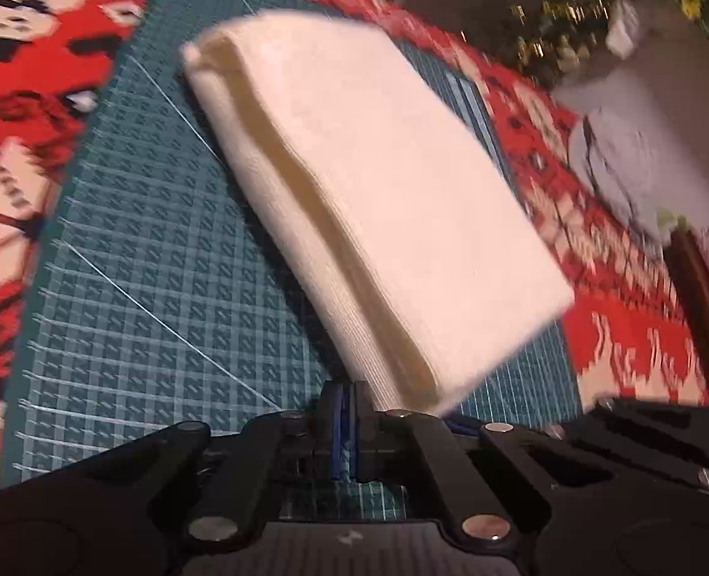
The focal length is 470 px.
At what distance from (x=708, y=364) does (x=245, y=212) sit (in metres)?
0.87

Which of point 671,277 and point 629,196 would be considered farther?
point 671,277

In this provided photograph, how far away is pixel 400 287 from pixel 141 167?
0.12 meters

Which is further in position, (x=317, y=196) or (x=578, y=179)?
(x=578, y=179)

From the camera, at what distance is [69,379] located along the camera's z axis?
0.13m

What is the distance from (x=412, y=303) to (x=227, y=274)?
0.249 ft

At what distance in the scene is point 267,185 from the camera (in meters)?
0.19

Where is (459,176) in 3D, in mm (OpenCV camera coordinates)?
(54, -57, 231)

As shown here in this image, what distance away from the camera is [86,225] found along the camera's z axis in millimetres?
160

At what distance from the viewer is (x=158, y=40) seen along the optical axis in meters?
0.23

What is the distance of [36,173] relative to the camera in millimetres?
157

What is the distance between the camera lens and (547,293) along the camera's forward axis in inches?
8.90

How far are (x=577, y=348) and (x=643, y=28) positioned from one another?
1.49m

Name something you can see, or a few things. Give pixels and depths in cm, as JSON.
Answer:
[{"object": "green cutting mat", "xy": [153, 287], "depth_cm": 16.5}, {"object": "cream folded towel", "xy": [383, 200], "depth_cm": 18.6}, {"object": "grey garment", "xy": [620, 156], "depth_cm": 48.4}]

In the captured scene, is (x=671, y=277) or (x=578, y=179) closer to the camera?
(x=578, y=179)

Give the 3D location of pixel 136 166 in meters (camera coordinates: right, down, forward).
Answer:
(-0.096, -0.053, 0.184)

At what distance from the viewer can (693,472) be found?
12.3cm

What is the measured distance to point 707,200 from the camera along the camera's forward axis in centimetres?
100.5
